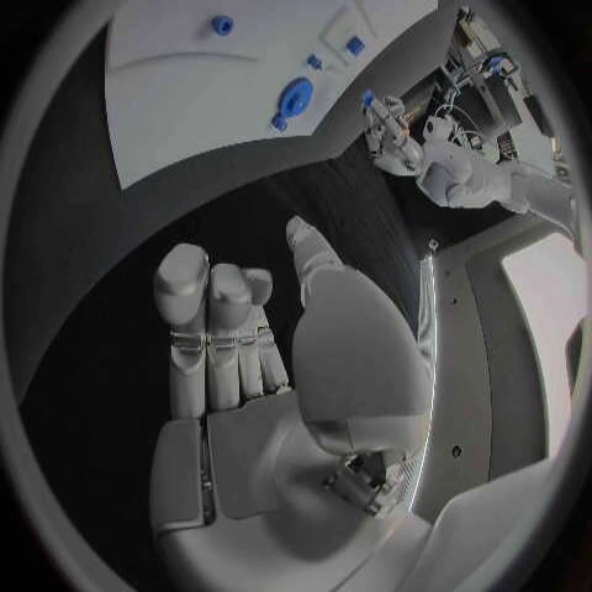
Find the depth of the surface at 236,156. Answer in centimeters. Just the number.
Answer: 23.5
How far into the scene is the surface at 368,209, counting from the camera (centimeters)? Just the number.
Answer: 146.5
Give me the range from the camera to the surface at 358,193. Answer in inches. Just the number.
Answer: 55.1
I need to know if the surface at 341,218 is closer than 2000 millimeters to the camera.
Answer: Yes.
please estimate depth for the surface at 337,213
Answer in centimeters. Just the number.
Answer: 114.3
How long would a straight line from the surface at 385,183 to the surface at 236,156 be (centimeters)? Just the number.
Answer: 251.5
